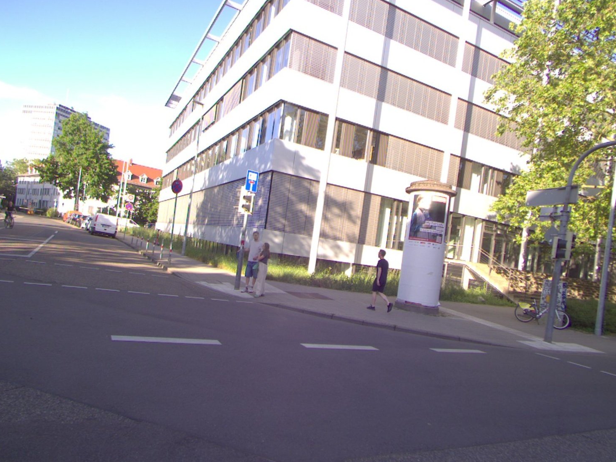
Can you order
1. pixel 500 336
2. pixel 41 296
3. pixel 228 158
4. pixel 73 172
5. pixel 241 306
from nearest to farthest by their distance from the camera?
pixel 41 296 → pixel 241 306 → pixel 500 336 → pixel 228 158 → pixel 73 172

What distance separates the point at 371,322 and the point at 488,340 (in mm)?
3066

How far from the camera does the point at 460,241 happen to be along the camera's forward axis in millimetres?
29337

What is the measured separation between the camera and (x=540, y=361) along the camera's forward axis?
8.65 meters

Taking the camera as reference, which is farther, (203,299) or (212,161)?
(212,161)

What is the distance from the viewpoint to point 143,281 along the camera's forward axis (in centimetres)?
1219

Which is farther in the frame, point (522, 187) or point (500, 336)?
point (522, 187)

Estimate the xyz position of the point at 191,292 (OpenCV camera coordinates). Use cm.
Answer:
(-319, 164, 1133)

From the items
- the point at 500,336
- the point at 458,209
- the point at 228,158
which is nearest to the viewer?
the point at 500,336

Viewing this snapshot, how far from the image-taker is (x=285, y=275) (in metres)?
16.7

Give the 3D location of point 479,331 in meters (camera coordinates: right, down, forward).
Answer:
(4.85, 2.73, 11.64)

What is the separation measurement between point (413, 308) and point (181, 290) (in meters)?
7.15

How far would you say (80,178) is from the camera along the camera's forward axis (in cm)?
7576

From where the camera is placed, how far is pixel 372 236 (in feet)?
84.5

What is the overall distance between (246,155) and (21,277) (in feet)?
61.3

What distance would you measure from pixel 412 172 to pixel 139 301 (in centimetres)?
2185

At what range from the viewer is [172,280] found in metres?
13.6

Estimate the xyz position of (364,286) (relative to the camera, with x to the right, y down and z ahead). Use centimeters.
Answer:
(231, 217, 1688)

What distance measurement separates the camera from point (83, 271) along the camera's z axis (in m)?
12.0

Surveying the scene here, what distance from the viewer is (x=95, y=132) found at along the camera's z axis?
3037 inches

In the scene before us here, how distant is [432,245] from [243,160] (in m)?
17.1

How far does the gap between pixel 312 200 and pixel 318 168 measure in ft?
5.90

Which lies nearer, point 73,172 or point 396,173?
point 396,173
